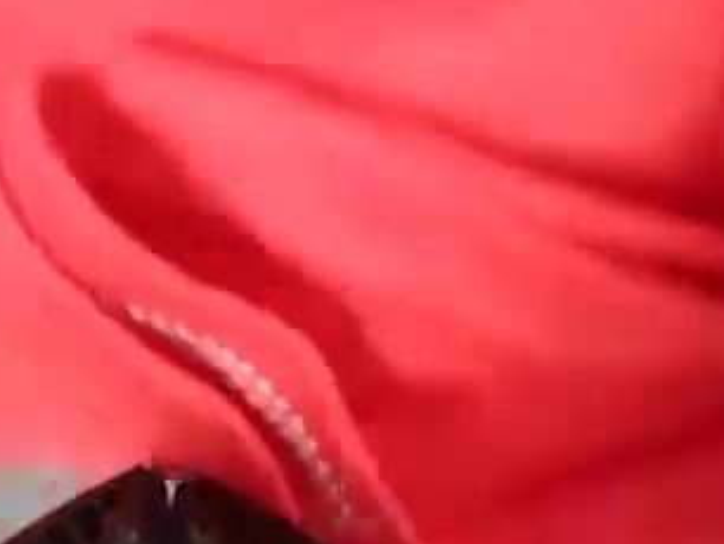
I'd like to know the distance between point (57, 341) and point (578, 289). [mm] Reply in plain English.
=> The distance is about 66 millimetres.
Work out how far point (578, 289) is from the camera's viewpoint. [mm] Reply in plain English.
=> It's roughly 138 millimetres from the lens.
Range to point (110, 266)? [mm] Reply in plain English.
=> That's 130 millimetres.
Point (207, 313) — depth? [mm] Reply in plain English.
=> I'd say 132 millimetres.
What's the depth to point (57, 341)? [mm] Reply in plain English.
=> Somewhere near 133 millimetres.
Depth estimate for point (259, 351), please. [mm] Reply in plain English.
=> Approximately 134 millimetres.
